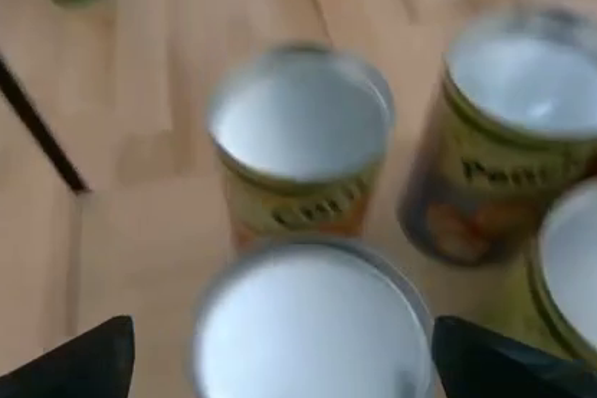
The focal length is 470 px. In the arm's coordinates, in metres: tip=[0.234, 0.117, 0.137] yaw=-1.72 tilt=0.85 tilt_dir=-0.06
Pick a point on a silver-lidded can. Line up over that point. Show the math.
Silver-lidded can: pixel (310, 358)
Where the gripper would land: (293, 360)
Gap right in the image ≈ 0.004 m
Gap up in the image ≈ 0.000 m
Image right, in the arm's axes = (cos(yaw), sin(yaw)) = (cos(-1.72), sin(-1.72)) = (-0.149, -0.989)
Image up, in the arm's axes = (-sin(yaw), cos(yaw)) = (0.989, -0.149)
Move = gap right × image right + gap up × image up = 0.004 × (-0.149, -0.989) + 0.000 × (0.989, -0.149) = (-0.001, -0.004) m
New position = tip + move = (0.234, 0.117) + (-0.001, -0.004) = (0.233, 0.113) m
Distance to move = √((-0.001)² + (-0.004)²) = 0.004 m
Lined up before moving (within 0.02 m)? 0.004 < 0.02, so yes
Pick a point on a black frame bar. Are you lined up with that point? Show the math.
Black frame bar: pixel (6, 86)
Where the gripper would land: (293, 360)
Gap right in the image ≈ -0.123 m
Gap up in the image ≈ 0.128 m
Image right, in the arm's axes = (cos(yaw), sin(yaw)) = (cos(-1.72), sin(-1.72)) = (-0.149, -0.989)
Image up, in the arm's axes = (-sin(yaw), cos(yaw)) = (0.989, -0.149)
Move = gap right × image right + gap up × image up = -0.123 × (-0.149, -0.989) + 0.128 × (0.989, -0.149) = (0.145, 0.103) m
New position = tip + move = (0.234, 0.117) + (0.145, 0.103) = (0.379, 0.220) m
Distance to move = √(0.145² + 0.103²) = 0.178 m
Lined up (within 0.02 m)? 0.178 ≥ 0.02, so no
